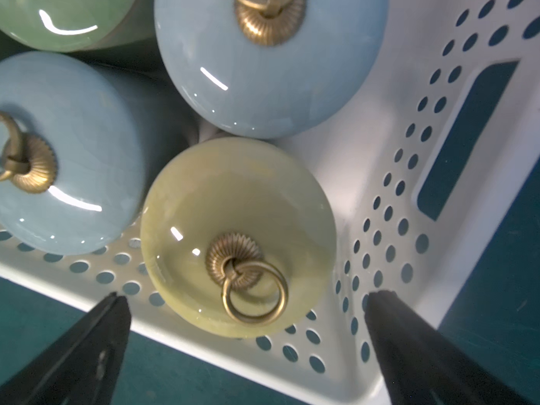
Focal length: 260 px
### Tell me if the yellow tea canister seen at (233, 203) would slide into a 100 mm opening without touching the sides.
yes

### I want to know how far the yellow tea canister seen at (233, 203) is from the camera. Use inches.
~3.8 in

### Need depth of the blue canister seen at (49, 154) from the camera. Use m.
~0.094 m

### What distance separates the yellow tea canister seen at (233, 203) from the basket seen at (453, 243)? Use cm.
~9.8 cm

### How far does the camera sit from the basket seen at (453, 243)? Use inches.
~4.4 in

